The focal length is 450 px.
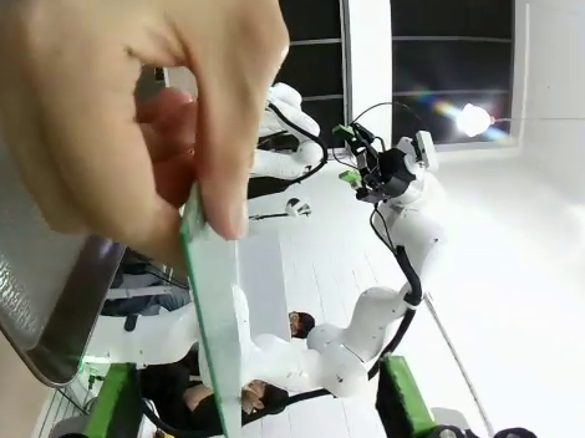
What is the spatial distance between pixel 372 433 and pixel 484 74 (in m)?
4.855

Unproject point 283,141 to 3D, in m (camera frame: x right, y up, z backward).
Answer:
(-0.041, 0.361, -2.063)

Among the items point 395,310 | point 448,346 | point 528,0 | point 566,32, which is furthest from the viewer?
point 528,0

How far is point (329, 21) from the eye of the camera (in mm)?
5283

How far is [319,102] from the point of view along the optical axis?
18.943 feet

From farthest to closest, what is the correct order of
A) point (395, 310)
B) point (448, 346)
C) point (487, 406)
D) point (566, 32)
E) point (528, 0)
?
point (528, 0) > point (566, 32) > point (448, 346) > point (487, 406) > point (395, 310)

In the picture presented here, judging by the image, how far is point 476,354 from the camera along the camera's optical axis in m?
3.031

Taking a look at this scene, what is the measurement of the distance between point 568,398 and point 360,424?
149.5 centimetres

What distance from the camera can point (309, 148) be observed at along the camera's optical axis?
1965 mm

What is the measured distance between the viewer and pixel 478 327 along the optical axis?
10.615 ft

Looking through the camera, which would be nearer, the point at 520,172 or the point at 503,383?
the point at 503,383

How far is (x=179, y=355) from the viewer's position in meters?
0.912

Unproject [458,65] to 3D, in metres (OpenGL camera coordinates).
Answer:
(2.209, 2.016, -5.416)

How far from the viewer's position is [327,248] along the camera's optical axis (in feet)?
14.060

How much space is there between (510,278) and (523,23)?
11.676 ft

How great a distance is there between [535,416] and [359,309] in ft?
7.600

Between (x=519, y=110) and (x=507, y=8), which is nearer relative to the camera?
(x=507, y=8)

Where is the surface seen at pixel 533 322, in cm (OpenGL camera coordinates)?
(193.6, -81.4, -317.1)

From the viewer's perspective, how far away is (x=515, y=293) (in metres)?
3.470

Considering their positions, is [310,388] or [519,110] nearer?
[310,388]

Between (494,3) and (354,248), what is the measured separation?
382.5 cm

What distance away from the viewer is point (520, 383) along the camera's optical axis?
8.974 feet

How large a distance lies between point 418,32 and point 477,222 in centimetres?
254.9
